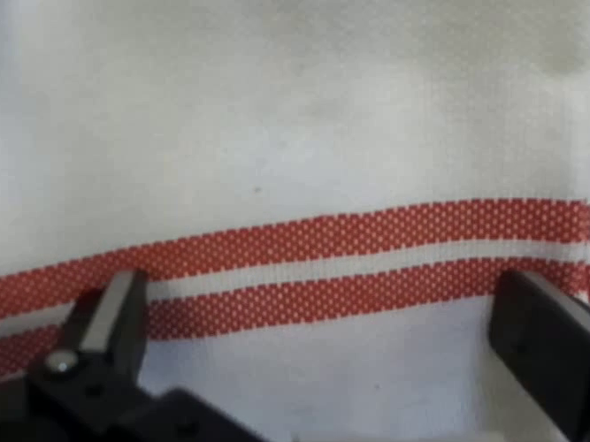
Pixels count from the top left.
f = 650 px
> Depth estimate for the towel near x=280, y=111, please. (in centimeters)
It's about 15.0 centimeters away.
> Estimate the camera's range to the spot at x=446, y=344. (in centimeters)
It's about 16.4 centimeters away.
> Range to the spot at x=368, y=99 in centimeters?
Approximately 15.2 centimeters.
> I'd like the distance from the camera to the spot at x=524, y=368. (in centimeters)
About 15.6 centimeters from the camera.
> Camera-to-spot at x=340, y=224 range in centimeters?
Roughly 15.4 centimeters from the viewpoint.
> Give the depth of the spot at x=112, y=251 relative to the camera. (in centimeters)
I'd estimate 14.8 centimeters.
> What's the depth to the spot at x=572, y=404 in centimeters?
The camera is 14.0 centimeters from the spot at x=572, y=404.
